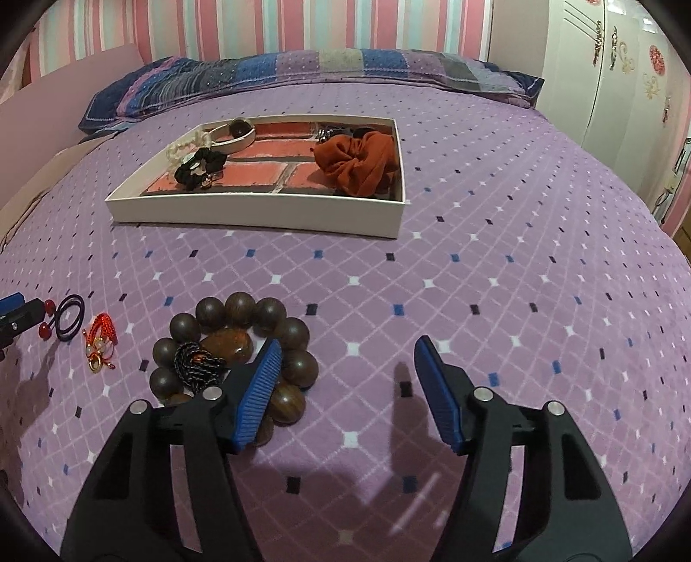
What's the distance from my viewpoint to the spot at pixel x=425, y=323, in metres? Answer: 0.155 metres.
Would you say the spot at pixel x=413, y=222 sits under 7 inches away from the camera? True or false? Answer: False.
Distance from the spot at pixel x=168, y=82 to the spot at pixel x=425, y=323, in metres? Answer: 1.380 metres.
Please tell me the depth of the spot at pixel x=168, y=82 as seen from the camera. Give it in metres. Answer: 0.767 metres.
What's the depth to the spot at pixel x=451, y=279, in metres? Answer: 0.181 metres.
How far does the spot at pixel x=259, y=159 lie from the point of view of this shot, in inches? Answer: 12.2 inches.
